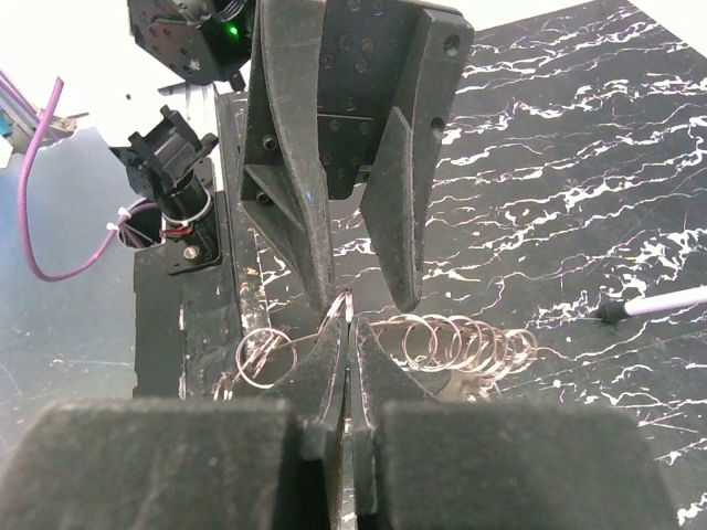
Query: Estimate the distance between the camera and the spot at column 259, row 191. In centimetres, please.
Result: 20.8 cm
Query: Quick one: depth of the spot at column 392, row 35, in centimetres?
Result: 17.6 cm
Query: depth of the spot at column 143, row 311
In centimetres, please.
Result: 50.6 cm
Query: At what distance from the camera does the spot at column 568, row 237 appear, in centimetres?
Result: 49.2 cm
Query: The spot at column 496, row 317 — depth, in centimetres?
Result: 44.9 cm
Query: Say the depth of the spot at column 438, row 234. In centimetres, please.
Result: 51.7 cm
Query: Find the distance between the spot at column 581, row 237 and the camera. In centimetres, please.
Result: 49.0 cm
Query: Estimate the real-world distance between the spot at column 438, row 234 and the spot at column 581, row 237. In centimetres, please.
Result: 16.1 cm
